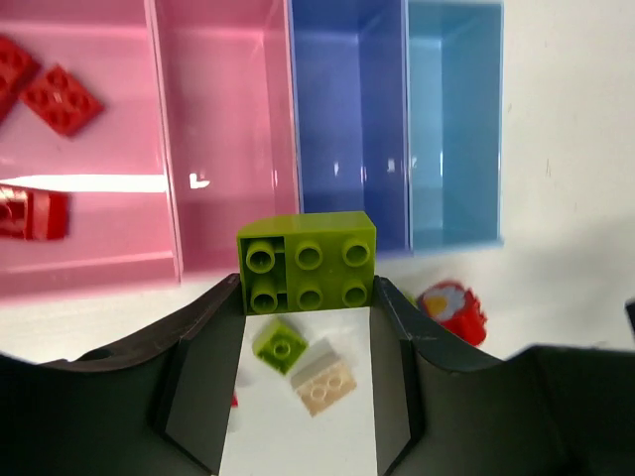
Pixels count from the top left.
Is the square green brick @ (279, 346) too wide to fit between gripper fingers opened all the way to 4.9 cm?
no
quick depth q: does the square green brick @ (279, 346) need to go farther from the cam or closer to the cam to get to the lime brick @ (308, 262)?
closer
Which way, right or left, should the red square studded plastic brick @ (56, 96) be shifted to be centred horizontally in the image?
right
